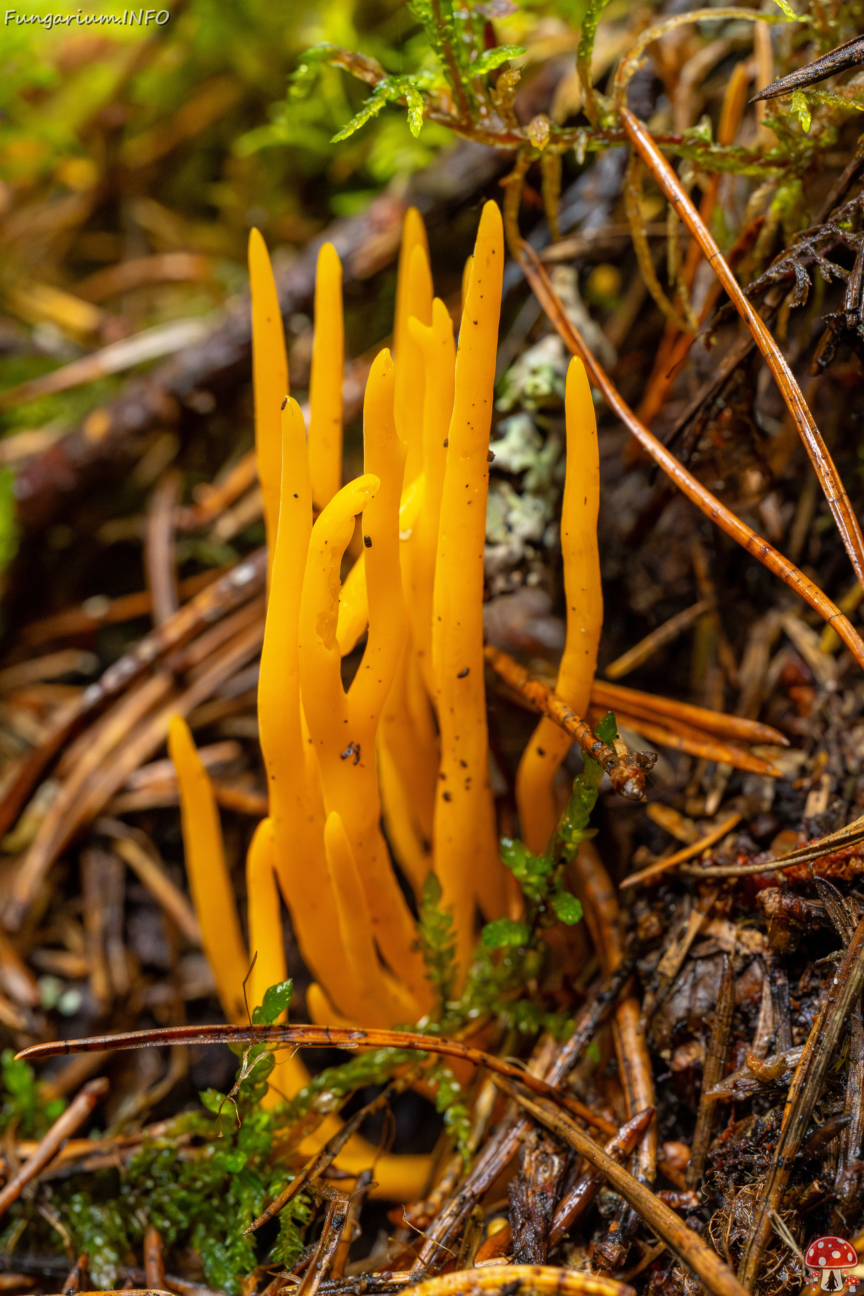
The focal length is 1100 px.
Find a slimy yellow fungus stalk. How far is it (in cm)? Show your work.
Pixel: (463, 612)
Opposite edges: (463, 975), (488, 202)
Size in the image = √((488 − 463)² + (975 − 202)²) = 773 px
Real size ≈ 4.9 cm
Distance = focal length × real size ÷ size in the image = 1100 × 4.9 ÷ 773 = 7.0 cm
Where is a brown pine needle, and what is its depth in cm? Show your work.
Pixel: (316, 1041)
Opposite edges: (31, 1046), (617, 1129)
Size in the image = √((617 − 31)² + (1129 − 1046)²) = 592 px
Real size ≈ 3.6 cm
Distance = focal length × real size ÷ size in the image = 1100 × 3.6 ÷ 592 = 6.7 cm
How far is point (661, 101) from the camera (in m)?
0.093
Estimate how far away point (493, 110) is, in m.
0.078
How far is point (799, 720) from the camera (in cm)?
8.1
